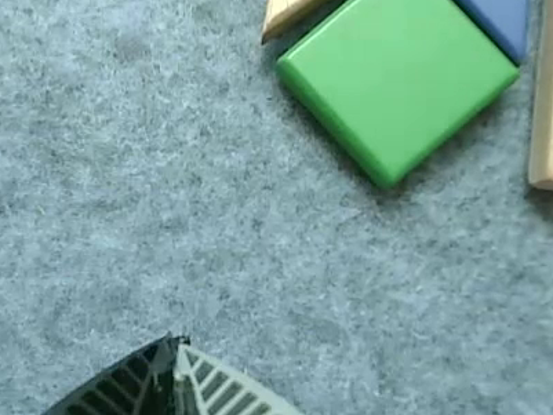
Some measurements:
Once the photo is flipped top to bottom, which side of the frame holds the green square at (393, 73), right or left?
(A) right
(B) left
A
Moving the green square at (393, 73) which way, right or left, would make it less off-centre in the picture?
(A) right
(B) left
B
